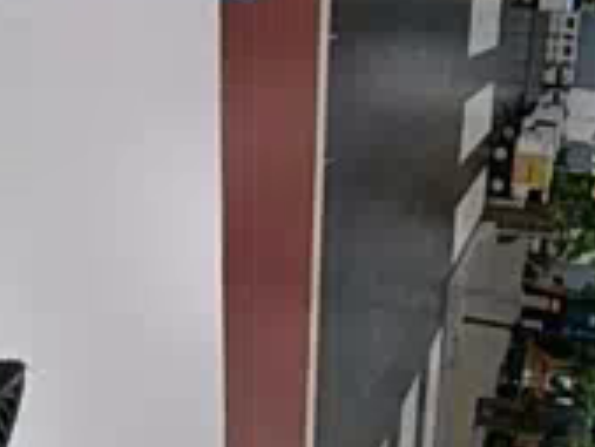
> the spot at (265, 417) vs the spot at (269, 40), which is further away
spot at (265, 417)
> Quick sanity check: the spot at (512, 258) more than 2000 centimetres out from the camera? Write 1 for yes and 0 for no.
0
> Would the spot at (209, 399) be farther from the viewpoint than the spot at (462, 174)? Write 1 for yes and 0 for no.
0
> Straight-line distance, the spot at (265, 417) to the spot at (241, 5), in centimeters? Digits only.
152
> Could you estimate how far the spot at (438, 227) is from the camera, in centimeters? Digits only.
585
